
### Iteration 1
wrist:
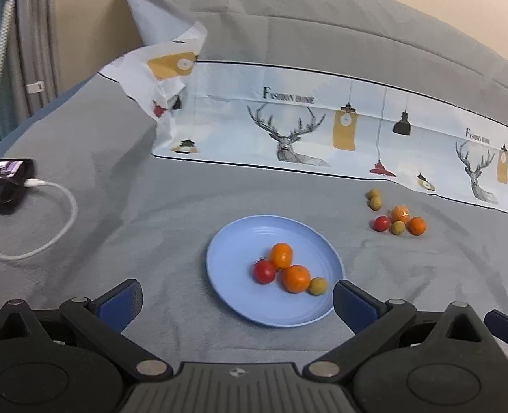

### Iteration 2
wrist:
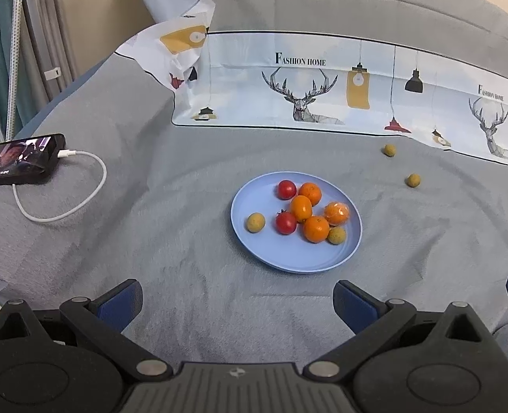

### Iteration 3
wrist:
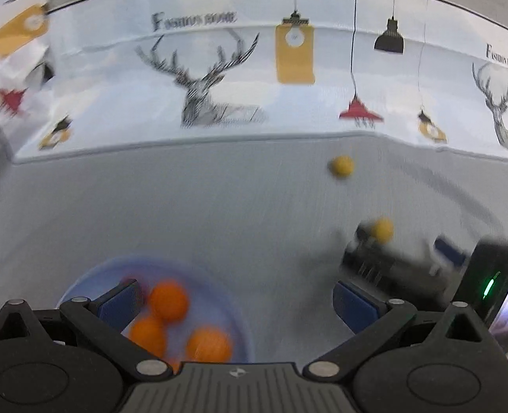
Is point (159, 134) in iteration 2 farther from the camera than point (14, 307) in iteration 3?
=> yes
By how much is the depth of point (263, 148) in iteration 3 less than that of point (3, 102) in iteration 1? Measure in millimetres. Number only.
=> 176
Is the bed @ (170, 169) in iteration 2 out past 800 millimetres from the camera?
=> no
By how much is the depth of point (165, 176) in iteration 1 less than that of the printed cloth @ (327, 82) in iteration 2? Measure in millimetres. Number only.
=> 144
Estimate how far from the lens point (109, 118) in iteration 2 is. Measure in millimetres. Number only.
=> 377
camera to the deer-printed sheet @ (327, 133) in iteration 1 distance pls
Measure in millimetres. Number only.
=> 710
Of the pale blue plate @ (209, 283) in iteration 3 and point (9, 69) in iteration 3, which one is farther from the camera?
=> point (9, 69) in iteration 3
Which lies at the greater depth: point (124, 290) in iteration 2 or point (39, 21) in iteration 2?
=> point (39, 21) in iteration 2
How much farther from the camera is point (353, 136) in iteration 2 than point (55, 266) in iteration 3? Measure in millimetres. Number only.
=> 355
